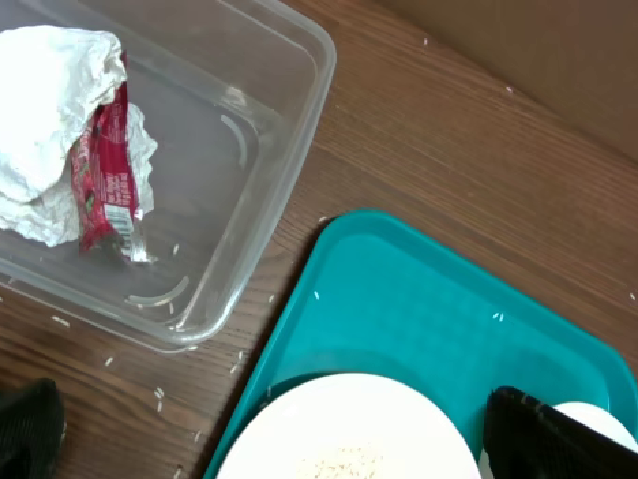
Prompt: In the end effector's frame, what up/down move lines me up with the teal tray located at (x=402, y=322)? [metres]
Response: down by 0.12 m

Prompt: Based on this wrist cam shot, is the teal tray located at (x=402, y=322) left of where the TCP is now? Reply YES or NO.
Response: NO

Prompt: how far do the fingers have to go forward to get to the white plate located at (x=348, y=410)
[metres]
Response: approx. 0.14 m

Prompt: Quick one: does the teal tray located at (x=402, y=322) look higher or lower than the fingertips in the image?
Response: higher

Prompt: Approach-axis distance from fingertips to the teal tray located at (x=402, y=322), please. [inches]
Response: approx. 8 in

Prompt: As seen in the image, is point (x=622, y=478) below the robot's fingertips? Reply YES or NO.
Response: YES

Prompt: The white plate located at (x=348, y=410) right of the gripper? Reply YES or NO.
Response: YES

